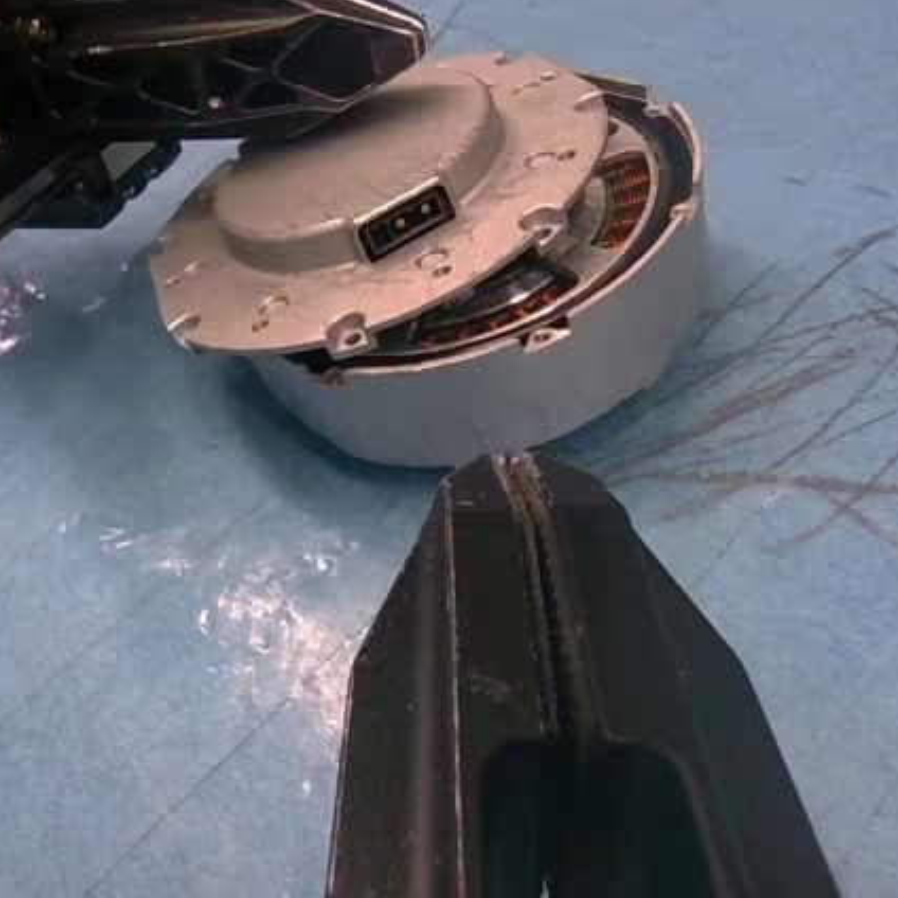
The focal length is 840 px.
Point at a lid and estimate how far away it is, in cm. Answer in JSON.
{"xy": [382, 219], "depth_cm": 13.8}
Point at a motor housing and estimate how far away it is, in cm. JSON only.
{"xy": [530, 380], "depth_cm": 13.2}
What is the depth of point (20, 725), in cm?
15.2
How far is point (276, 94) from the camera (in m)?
0.155
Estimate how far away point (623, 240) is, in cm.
13.6
